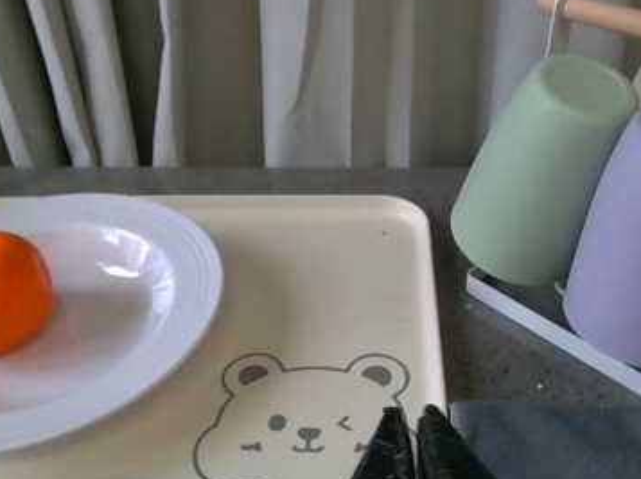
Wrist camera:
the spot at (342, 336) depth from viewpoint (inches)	16.7
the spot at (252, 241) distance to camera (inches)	20.3
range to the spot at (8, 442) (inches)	13.1
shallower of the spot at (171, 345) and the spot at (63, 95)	spot at (171, 345)
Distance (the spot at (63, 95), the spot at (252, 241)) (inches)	8.0
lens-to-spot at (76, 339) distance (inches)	16.9
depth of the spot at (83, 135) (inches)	23.8
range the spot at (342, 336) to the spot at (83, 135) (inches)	12.2
